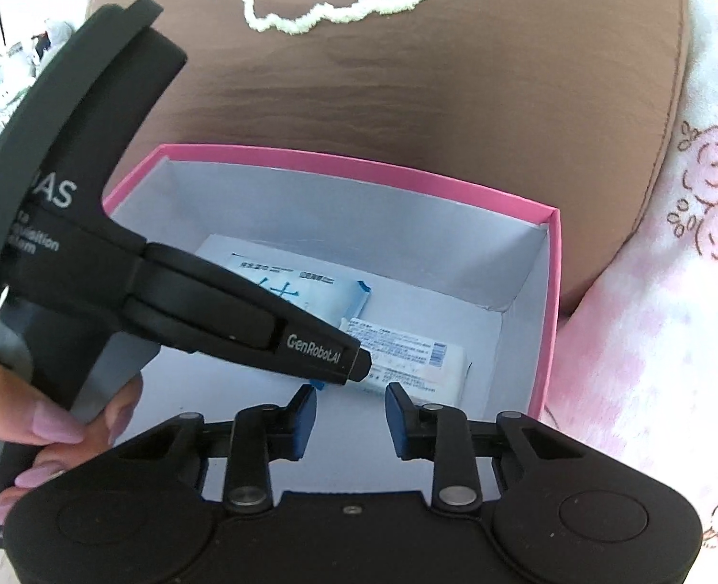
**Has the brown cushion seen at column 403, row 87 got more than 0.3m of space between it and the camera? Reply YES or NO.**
NO.

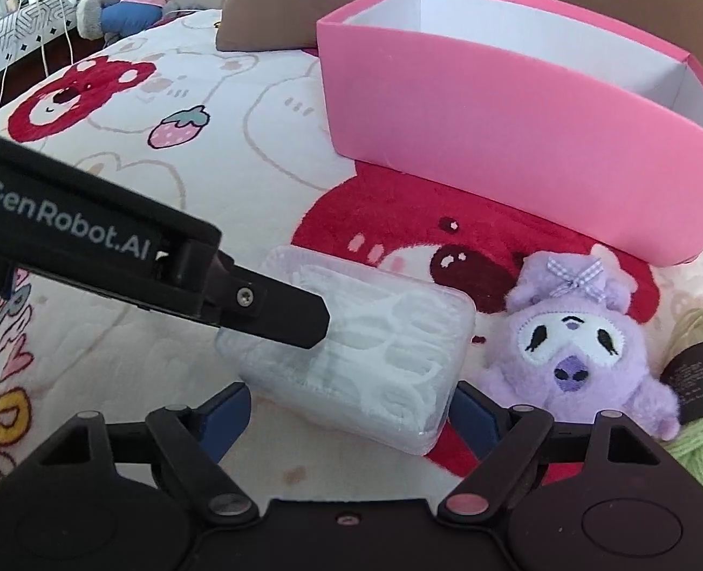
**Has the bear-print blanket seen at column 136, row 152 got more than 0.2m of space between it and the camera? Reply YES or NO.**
YES.

